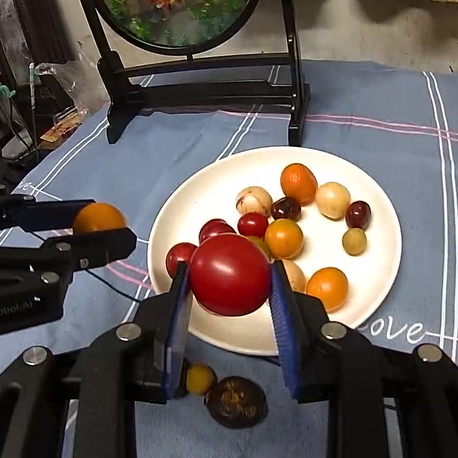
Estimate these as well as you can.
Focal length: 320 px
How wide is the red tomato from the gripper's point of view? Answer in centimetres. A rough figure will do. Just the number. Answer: 3
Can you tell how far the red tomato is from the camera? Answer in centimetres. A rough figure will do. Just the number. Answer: 11
